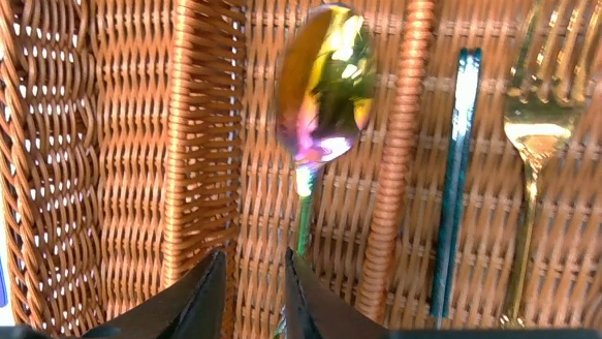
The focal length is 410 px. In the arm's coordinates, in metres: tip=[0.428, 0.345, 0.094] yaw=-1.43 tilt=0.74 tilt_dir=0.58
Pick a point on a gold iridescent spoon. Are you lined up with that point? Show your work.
Gold iridescent spoon: at (323, 85)
Going straight down, the gripper lands at: (301, 224)
Error right in the image: about 0.016 m
Error up in the image: about 0.063 m
Image right, in the arm's axes = (cos(yaw), sin(yaw)) = (cos(-1.43), sin(-1.43)) = (0.140, -0.990)
Image up, in the arm's axes = (-sin(yaw), cos(yaw)) = (0.990, 0.140)
Move = error right * image right + error up * image up = 0.016 * (0.140, -0.990) + 0.063 * (0.990, 0.140) = (0.065, -0.007) m
New position = tip + move = (0.428, 0.345) + (0.065, -0.007) = (0.493, 0.338) m
Length of the move = sqrt(0.065^2 + (-0.007)^2) = 0.065 m
Lined up (within 0.02 m)? 0.065 >= 0.02, so no
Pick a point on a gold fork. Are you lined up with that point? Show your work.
Gold fork: at (532, 136)
Going straight down, the gripper lands at: (301, 224)
Error right in the image: about 0.095 m
Error up in the image: about 0.045 m
Image right, in the arm's axes = (cos(yaw), sin(yaw)) = (cos(-1.43), sin(-1.43)) = (0.140, -0.990)
Image up, in the arm's axes = (-sin(yaw), cos(yaw)) = (0.990, 0.140)
Move = error right * image right + error up * image up = 0.095 * (0.140, -0.990) + 0.045 * (0.990, 0.140) = (0.058, -0.088) m
New position = tip + move = (0.428, 0.345) + (0.058, -0.088) = (0.486, 0.257) m
Length of the move = sqrt(0.058^2 + (-0.088)^2) = 0.105 m
Lined up (within 0.02 m)? 0.105 >= 0.02, so no
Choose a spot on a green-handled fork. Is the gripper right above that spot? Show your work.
Green-handled fork: at (454, 177)
Going straight down, the gripper lands at: (301, 224)
Error right in the image: about 0.068 m
Error up in the image: about 0.028 m
Image right, in the arm's axes = (cos(yaw), sin(yaw)) = (cos(-1.43), sin(-1.43)) = (0.140, -0.990)
Image up, in the arm's axes = (-sin(yaw), cos(yaw)) = (0.990, 0.140)
Move = error right * image right + error up * image up = 0.068 * (0.140, -0.990) + 0.028 * (0.990, 0.140) = (0.037, -0.063) m
New position = tip + move = (0.428, 0.345) + (0.037, -0.063) = (0.465, 0.282) m
Length of the move = sqrt(0.037^2 + (-0.063)^2) = 0.073 m
Lined up (within 0.02 m)? 0.073 >= 0.02, so no
